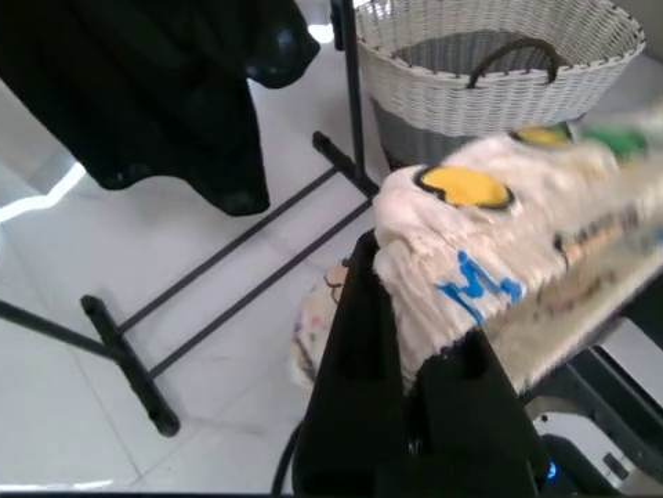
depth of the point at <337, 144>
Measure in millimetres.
~1261 millimetres.
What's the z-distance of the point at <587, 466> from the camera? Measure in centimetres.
~44.2 centimetres.
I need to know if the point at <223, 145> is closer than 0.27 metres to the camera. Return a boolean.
False
